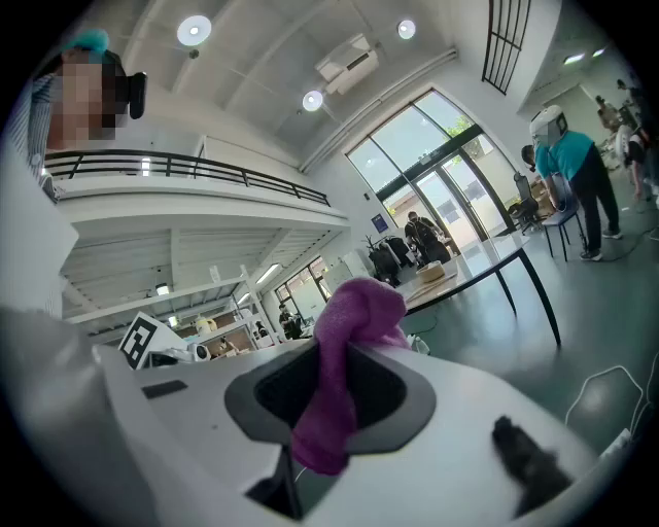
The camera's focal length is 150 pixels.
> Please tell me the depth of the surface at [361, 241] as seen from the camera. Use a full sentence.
The estimated depth of the surface at [361, 241] from the camera is 436.9 centimeters.
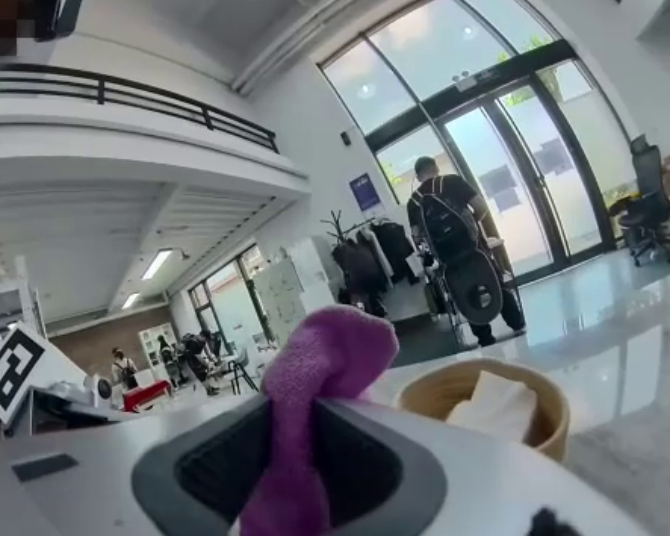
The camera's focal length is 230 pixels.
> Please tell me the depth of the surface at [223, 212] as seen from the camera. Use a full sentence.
The estimated depth of the surface at [223, 212] from the camera is 340.3 centimeters.
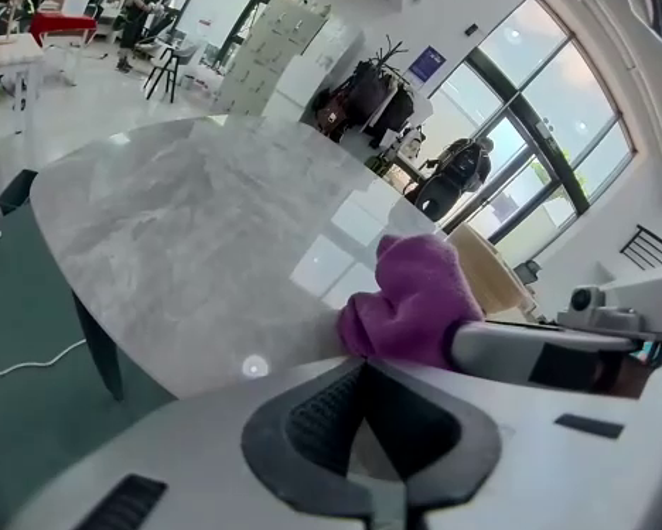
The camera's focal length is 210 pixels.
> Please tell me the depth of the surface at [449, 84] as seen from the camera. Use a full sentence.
The estimated depth of the surface at [449, 84] from the camera is 224.5 centimeters.
